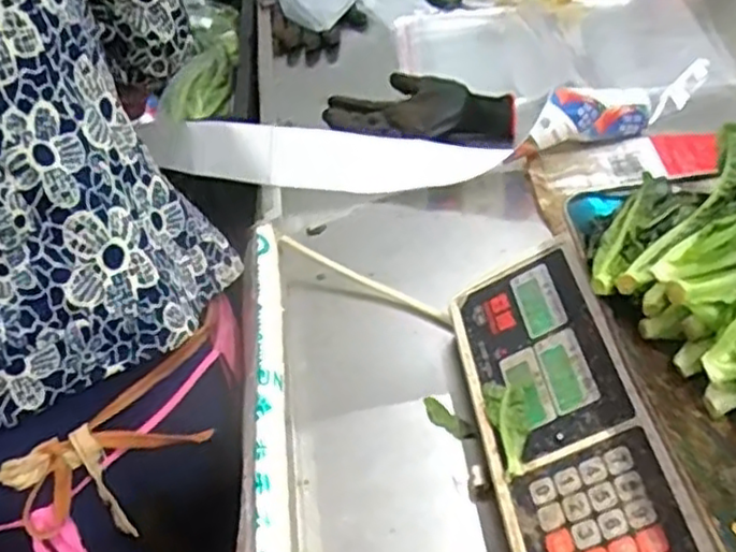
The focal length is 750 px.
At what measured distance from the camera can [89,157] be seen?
496 mm

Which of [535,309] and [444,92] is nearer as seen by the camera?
[535,309]

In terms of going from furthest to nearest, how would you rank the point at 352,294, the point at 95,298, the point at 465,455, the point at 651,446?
the point at 352,294, the point at 465,455, the point at 95,298, the point at 651,446

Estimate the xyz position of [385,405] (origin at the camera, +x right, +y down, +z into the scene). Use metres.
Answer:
(0.014, 0.104, 0.605)

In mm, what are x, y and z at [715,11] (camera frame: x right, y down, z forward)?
(464, -354, 1006)

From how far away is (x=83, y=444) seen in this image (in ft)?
1.728

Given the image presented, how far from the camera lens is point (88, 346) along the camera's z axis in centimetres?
50.8

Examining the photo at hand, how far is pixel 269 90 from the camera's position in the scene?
94.0 centimetres

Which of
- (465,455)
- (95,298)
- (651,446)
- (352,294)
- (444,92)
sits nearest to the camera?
(651,446)

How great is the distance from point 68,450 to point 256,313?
0.169 metres

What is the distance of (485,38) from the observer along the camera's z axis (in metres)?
1.009

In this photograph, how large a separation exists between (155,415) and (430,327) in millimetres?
236

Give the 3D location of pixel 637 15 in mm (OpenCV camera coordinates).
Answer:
(366, -354, 1022)

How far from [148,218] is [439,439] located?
0.888 feet

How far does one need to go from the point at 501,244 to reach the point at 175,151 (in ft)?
1.130

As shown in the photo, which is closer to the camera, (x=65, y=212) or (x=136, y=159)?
(x=65, y=212)

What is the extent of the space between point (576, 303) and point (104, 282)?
333 millimetres

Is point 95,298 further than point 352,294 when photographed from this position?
No

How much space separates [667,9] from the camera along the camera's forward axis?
1019 millimetres

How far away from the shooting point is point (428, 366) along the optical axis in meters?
0.618

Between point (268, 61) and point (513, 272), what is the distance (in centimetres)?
55.6

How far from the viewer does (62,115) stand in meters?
0.483

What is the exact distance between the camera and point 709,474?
1.347 ft
